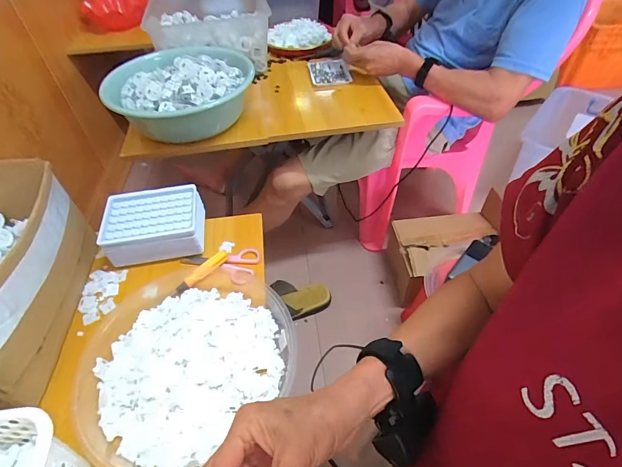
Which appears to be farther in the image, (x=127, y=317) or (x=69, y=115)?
(x=69, y=115)

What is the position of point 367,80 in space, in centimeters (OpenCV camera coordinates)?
(13.9, -37.4, 87.9)

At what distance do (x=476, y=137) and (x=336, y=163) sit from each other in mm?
447

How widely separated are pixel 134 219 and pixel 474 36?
2.678ft

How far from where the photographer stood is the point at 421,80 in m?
0.82

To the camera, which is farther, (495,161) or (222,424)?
(495,161)

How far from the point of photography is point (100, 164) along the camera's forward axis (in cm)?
124.8

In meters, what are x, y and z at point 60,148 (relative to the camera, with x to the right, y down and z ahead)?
(-0.810, -0.273, 1.156)

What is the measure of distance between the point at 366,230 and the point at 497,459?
3.018ft

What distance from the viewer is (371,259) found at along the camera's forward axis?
45.39 inches

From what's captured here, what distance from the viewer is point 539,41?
0.70 m

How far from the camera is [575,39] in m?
0.75

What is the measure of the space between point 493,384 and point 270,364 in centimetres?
24.9

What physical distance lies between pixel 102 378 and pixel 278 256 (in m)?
0.78

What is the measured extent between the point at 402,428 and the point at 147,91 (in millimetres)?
706

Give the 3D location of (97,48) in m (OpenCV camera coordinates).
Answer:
(-0.598, -0.516, 1.002)

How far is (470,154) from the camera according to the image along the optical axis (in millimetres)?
1048

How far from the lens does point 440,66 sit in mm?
796

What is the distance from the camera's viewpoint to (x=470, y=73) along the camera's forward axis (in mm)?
776

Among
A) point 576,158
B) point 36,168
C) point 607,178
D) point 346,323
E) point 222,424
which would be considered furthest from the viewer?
point 346,323

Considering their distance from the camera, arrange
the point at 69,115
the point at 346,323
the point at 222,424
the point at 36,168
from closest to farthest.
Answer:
the point at 222,424 < the point at 36,168 < the point at 346,323 < the point at 69,115

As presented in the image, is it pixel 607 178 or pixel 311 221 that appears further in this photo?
pixel 311 221

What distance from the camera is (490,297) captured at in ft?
1.16
